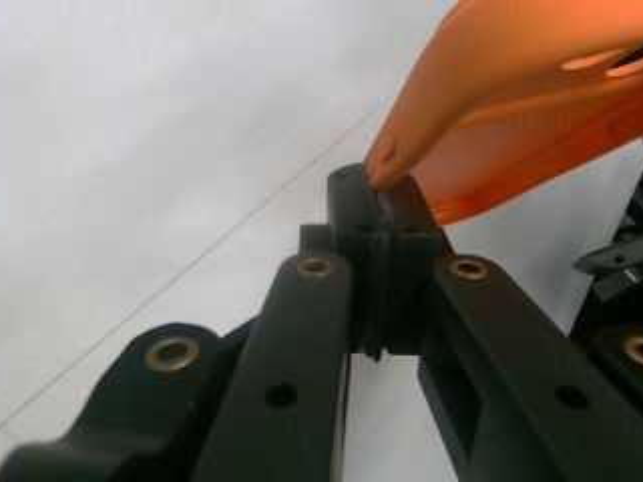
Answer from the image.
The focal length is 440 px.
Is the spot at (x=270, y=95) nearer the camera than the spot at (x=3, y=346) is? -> No
